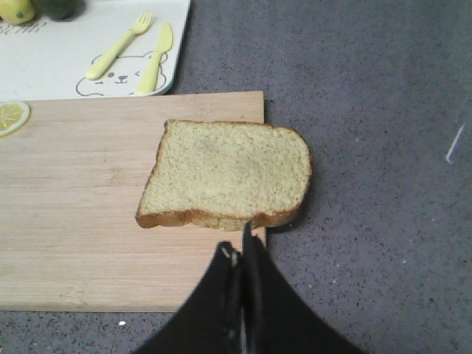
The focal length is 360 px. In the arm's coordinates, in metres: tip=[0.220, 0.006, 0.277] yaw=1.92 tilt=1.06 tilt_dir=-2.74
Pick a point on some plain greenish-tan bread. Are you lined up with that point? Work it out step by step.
Plain greenish-tan bread: at (222, 175)
Going straight down, the gripper lands: below the image
Offset right in the image ≈ -0.028 m
Offset up in the image ≈ 0.148 m
Image right, in the arm's axes = (cos(yaw), sin(yaw)) = (cos(1.92), sin(1.92)) = (-0.342, 0.940)
Image up, in the arm's axes = (-sin(yaw), cos(yaw)) = (-0.940, -0.342)
Move = offset right × image right + offset up × image up = -0.028 × (-0.342, 0.940) + 0.148 × (-0.940, -0.342) = (-0.130, -0.077) m
Target = tip + move = (0.220, 0.006) + (-0.130, -0.077) = (0.090, -0.071) m
Distance to move = √((-0.130)² + (-0.077)²) = 0.151 m
Lined up (within 0.02 m)? 0.151 ≥ 0.02, so no
